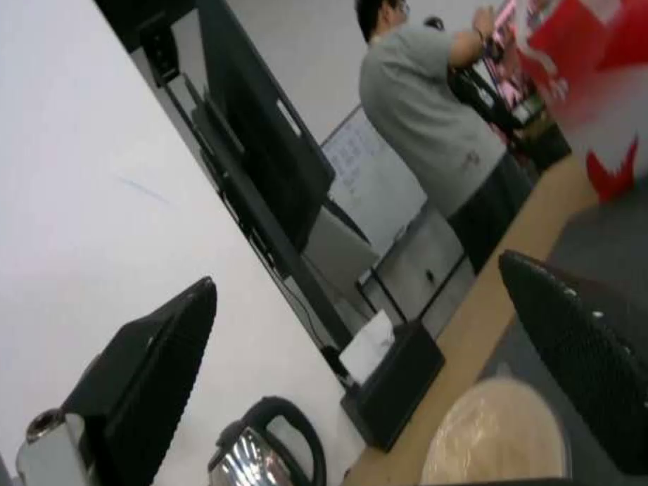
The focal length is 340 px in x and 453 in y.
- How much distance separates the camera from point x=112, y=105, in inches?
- I'd say 30.5 in.
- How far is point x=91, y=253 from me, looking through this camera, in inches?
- 28.1 in from the camera.
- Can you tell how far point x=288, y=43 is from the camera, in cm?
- About 324.3 cm from the camera.
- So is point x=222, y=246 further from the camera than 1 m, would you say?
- no
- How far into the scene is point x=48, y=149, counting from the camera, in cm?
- Approximately 73.2 cm.
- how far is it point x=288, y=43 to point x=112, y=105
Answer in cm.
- About 274.5 cm.
